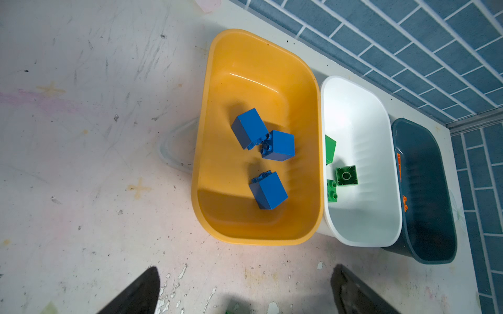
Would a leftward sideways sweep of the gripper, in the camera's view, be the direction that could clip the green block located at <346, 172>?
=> no
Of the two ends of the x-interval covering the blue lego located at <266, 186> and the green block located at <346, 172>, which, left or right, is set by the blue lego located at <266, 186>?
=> left
